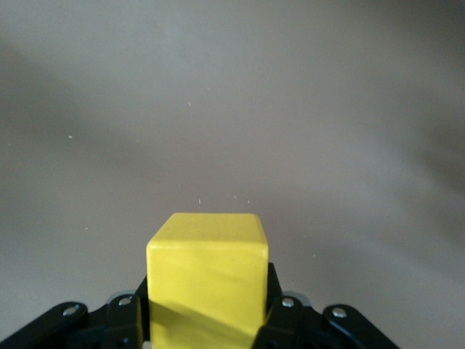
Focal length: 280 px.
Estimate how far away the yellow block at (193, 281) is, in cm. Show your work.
Physical span ≈ 5.0 cm
Endpoints: (147, 281), (266, 281)
Span in the image = 266 - 147 = 119 px
Depth = focal length * physical span / span in the image = 280 * 5.0 / 119 = 11.8 cm
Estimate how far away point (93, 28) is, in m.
0.388
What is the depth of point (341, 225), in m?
0.412
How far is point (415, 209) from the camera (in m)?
0.398
